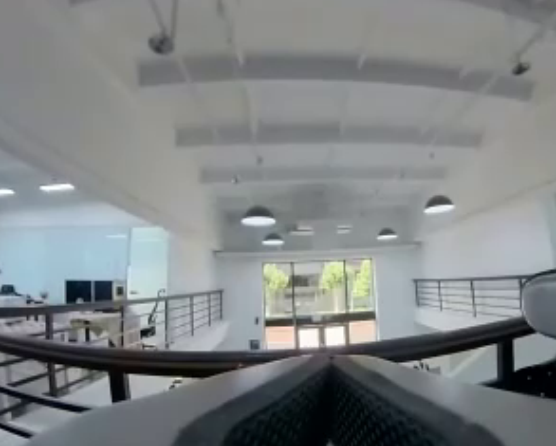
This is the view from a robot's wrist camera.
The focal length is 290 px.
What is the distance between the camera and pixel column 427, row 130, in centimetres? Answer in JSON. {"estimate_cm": 406.9}
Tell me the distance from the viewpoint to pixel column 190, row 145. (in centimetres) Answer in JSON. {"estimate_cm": 409.4}
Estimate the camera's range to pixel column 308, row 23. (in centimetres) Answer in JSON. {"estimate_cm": 241.6}
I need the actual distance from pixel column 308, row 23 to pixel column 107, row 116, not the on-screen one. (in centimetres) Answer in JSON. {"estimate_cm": 226.6}
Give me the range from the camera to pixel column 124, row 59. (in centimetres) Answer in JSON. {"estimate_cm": 260.1}
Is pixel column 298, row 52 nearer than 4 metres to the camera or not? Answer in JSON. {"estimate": true}
